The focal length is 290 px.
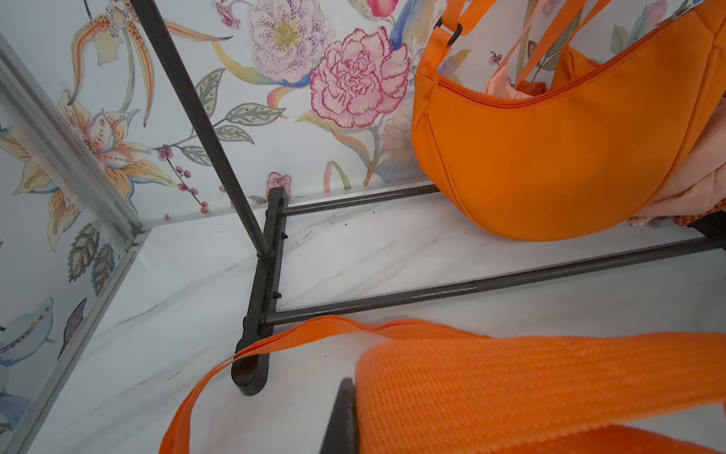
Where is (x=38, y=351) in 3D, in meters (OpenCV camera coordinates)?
(-0.413, 0.149, 0.371)

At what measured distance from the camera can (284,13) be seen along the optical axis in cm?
38.6

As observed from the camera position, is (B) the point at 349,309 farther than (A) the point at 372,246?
No

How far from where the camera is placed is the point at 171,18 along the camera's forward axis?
1.218 ft

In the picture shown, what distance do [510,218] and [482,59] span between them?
0.872 ft

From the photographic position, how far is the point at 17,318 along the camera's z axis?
355 mm

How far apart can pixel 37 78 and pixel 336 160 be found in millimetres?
409

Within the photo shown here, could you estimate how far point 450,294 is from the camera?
1.112 ft

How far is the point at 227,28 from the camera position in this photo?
38.6 centimetres

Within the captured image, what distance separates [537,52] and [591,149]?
0.546ft

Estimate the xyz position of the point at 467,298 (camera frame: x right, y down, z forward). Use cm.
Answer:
(12.1, 7.7, 34.0)

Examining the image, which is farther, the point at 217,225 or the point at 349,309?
the point at 217,225

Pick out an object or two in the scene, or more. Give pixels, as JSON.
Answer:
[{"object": "strap", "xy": [537, 382]}]

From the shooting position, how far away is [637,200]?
0.29m

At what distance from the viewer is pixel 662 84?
0.851 ft

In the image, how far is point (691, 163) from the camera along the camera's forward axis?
26.7 centimetres

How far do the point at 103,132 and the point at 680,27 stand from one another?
67.7cm

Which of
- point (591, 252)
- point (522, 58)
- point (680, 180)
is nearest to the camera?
point (680, 180)
